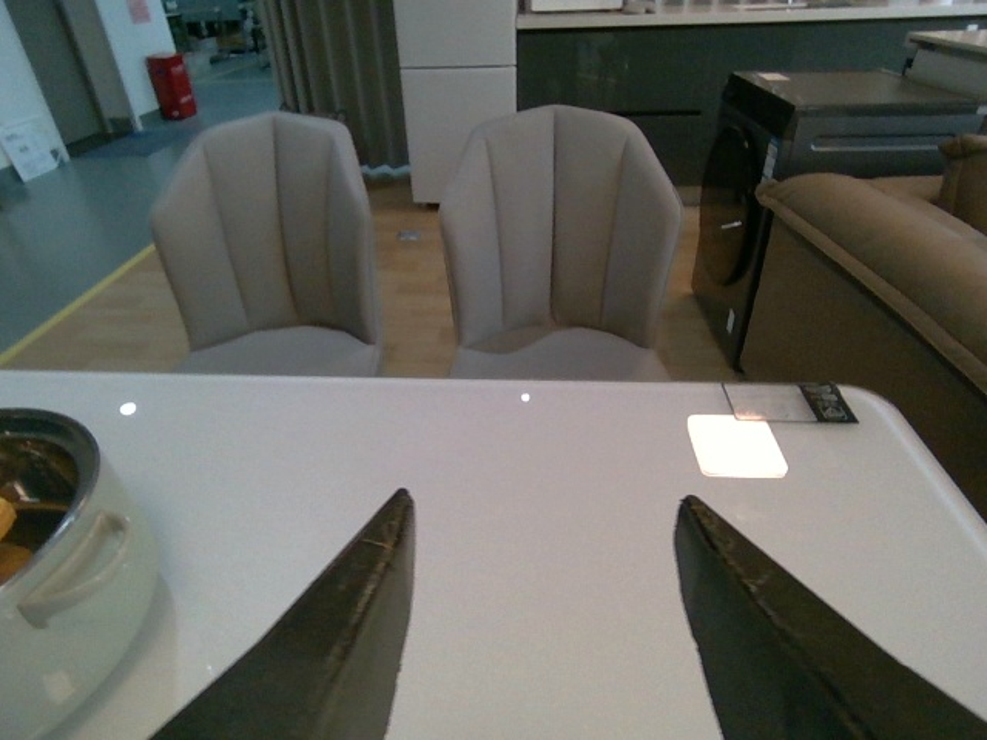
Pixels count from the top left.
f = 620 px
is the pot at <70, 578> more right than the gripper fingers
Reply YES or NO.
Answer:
NO
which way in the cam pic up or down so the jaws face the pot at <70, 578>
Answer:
Down
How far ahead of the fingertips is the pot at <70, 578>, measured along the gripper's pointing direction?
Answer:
Approx. 17.8 cm
